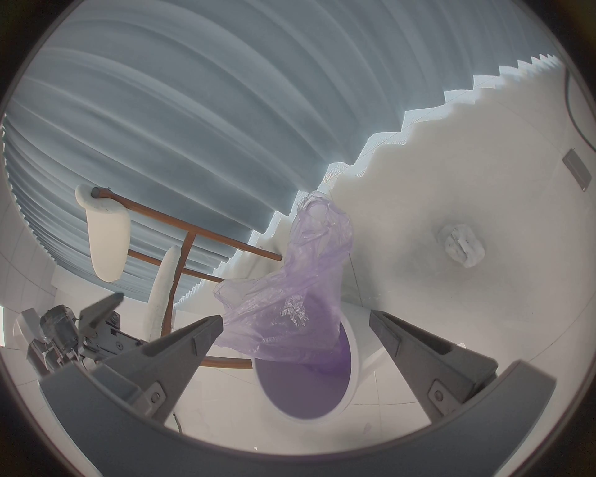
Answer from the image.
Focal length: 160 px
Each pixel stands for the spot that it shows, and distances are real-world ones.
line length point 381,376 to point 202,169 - 95.2 cm
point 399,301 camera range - 34.3 cm
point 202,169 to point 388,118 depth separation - 18.0 cm
